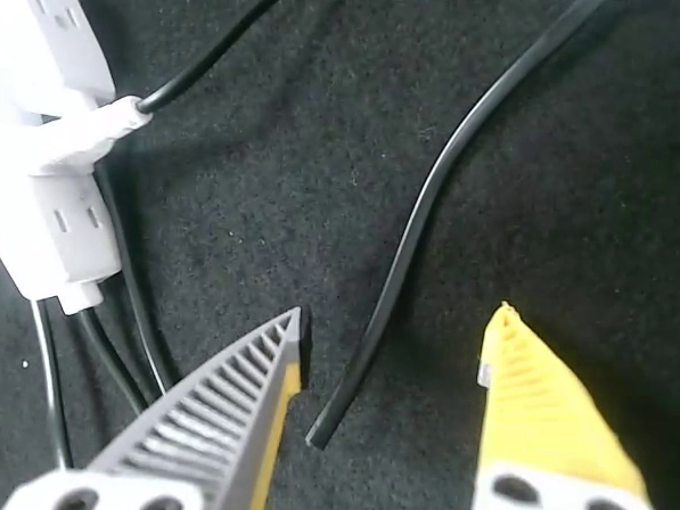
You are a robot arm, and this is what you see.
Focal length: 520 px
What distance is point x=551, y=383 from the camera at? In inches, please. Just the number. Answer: 3.8
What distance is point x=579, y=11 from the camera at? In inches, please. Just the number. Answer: 4.9
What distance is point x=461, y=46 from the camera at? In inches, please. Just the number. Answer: 5.4
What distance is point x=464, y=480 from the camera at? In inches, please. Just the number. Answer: 5.2
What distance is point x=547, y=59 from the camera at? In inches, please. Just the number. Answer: 5.1
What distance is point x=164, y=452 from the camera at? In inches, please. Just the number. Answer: 3.2
